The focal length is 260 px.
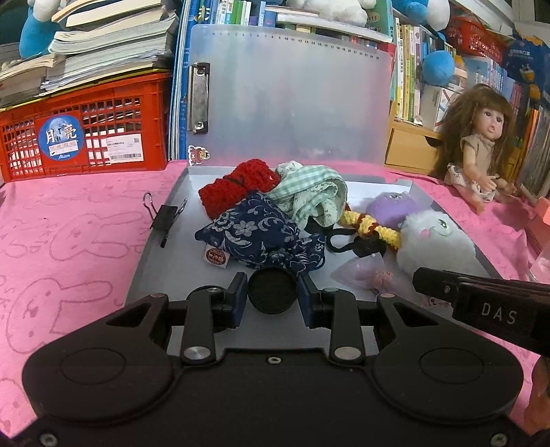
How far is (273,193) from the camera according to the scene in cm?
23.2

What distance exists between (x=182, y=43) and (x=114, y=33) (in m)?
0.105

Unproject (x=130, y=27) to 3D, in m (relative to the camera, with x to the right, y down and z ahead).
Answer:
(-0.194, -0.255, 0.233)

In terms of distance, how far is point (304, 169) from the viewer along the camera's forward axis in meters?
0.226

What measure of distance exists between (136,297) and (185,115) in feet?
0.969

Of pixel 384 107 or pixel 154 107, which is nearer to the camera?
pixel 154 107

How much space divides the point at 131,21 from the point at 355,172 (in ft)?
1.345

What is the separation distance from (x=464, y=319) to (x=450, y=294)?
0.029m

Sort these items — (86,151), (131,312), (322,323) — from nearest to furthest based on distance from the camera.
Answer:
(131,312) < (322,323) < (86,151)

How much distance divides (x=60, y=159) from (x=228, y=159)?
0.300 meters

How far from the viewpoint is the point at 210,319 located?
0.077 m

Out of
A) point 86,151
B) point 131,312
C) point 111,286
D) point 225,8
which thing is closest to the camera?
point 131,312

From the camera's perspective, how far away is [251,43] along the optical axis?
0.303 meters

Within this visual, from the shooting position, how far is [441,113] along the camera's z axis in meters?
0.412

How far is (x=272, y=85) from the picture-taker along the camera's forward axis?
1.122 ft

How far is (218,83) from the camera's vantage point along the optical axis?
318mm

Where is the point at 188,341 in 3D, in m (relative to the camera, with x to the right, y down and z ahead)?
(-0.024, 0.035, 0.064)

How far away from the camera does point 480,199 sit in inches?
13.78

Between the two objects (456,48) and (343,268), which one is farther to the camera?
(456,48)

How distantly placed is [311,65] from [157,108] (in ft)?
0.768

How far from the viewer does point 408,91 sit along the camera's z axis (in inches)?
17.39

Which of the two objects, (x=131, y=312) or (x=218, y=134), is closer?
(x=131, y=312)

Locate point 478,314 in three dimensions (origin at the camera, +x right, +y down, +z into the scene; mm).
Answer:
(103, 49, 91)
